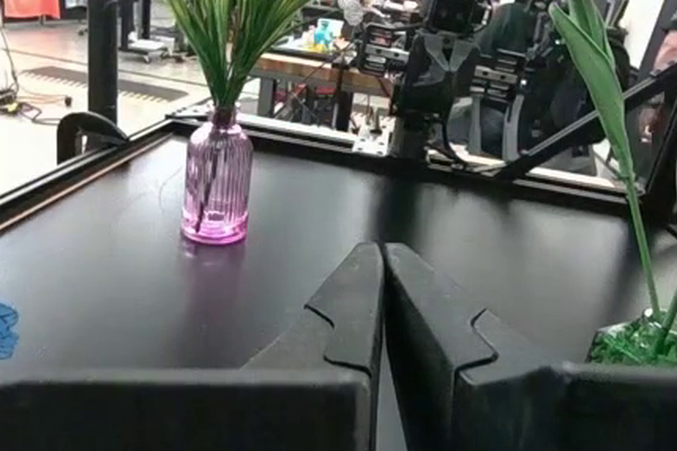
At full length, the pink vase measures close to 13 centimeters.
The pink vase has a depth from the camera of 46 centimeters.
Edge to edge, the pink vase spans 6 centimeters.
